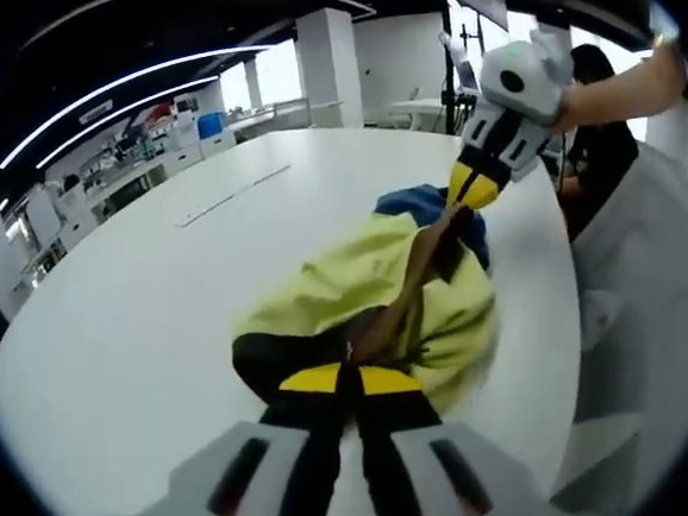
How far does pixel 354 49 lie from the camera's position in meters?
3.54

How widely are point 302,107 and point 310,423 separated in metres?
2.97

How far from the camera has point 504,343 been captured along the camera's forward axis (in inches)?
6.25

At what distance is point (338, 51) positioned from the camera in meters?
3.31

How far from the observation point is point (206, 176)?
0.65 metres

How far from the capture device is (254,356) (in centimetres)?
13.4

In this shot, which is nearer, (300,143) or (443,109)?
(300,143)

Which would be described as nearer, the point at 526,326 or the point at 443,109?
the point at 526,326

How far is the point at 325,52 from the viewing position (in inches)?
129.00

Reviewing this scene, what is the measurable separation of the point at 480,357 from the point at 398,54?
548.4 cm

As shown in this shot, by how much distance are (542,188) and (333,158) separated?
46.8 cm

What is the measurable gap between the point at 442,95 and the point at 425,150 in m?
0.52

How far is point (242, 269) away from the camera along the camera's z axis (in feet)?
0.89

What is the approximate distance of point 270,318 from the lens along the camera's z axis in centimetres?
15.0

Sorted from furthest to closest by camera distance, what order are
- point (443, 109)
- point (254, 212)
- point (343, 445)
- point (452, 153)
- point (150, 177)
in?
point (150, 177) → point (443, 109) → point (452, 153) → point (254, 212) → point (343, 445)

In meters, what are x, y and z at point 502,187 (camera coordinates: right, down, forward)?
(0.143, -0.064, 0.187)

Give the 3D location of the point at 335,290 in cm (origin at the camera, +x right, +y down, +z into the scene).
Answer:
(-0.6, 2.0, 15.6)

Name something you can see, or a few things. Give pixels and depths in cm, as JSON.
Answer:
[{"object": "garment", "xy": [360, 278], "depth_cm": 16.1}]
